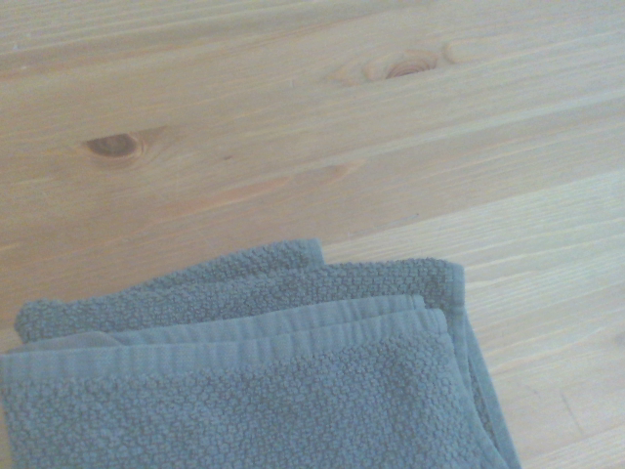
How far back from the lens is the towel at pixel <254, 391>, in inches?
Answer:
11.1 inches.
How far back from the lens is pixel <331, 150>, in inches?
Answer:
13.8 inches.
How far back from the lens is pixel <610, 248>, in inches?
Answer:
14.0 inches.
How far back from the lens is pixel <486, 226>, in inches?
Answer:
13.8 inches.
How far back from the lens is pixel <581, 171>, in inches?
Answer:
14.5 inches.
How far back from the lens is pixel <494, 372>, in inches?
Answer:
12.8 inches.
